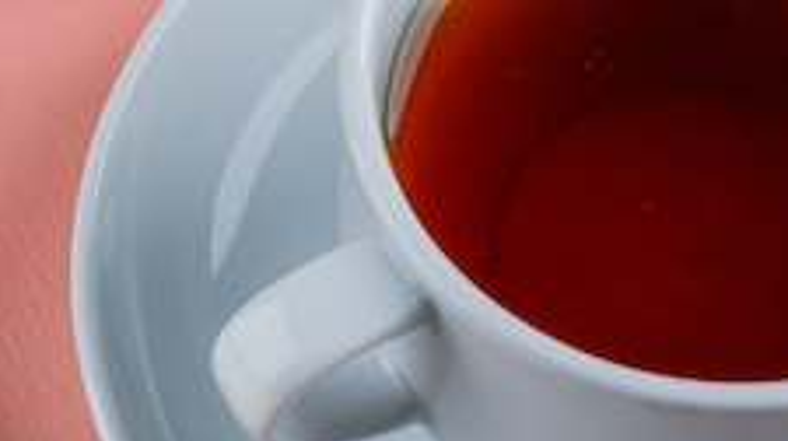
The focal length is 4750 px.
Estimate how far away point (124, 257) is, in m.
0.573
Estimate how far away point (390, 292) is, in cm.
52.3
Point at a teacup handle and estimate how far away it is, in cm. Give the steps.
Position in the image: (320, 351)
Edges: (246, 432), (397, 267)
Size in the image = √((397 − 246)² + (432 − 267)²) = 224 px
Physical size ≈ 2.5 cm
Depth = focal length × physical size ÷ size in the image = 4750 × 2.5 ÷ 224 = 53.0 cm
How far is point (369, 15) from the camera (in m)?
0.536
